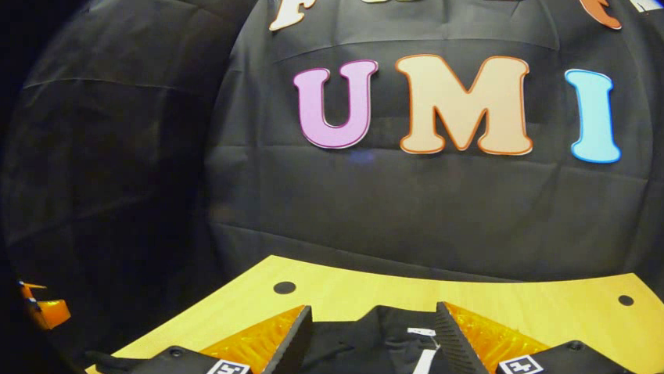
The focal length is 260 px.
In the real scene, the spot at pixel [348, 170] and the spot at pixel [486, 238] are separated by 455 millimetres, point to point.
In the real scene, the spot at pixel [558, 103] and the spot at pixel [213, 327] are separated by 992 millimetres, point to point.
In the real scene, the spot at pixel [443, 157] and the spot at pixel [322, 346] are separated by 571 millimetres, point to point.
Relative to the camera, the spot at pixel [443, 157] is deeper than the spot at pixel [322, 346] by 286 millimetres.
Measured from the camera, the spot at pixel [486, 238] is 587 millimetres away.
Of the spot at pixel [328, 25] and the spot at pixel [558, 103], the one sitting further away is the spot at pixel [328, 25].
The depth of the spot at pixel [348, 170] is 764 millimetres.
